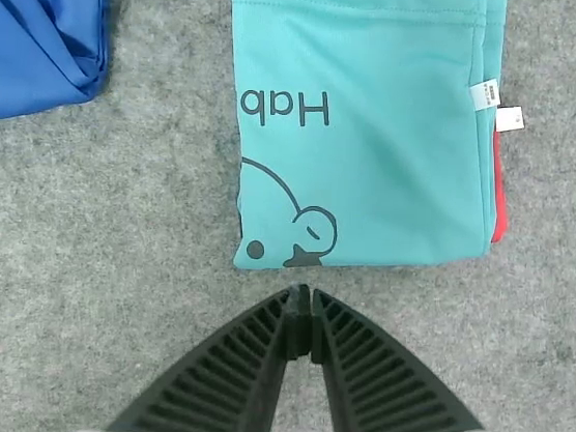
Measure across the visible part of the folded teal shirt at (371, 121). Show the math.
Actual span ≈ 14.2 cm
Edge pixels: (238, 121), (496, 121)
Span in pixels = 496 − 238 = 258 px
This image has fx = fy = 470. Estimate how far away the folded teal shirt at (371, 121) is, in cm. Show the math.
Distance = focal length × actual span ÷ span in pixels = 470 × 14.2 ÷ 258 = 25.9 cm
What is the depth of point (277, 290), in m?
0.286
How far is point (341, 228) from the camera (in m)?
0.261
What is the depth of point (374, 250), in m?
0.264
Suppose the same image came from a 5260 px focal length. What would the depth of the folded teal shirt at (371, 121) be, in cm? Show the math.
Distance = focal length × actual span ÷ span in pixels = 5260 × 14.2 ÷ 258 = 289.5 cm
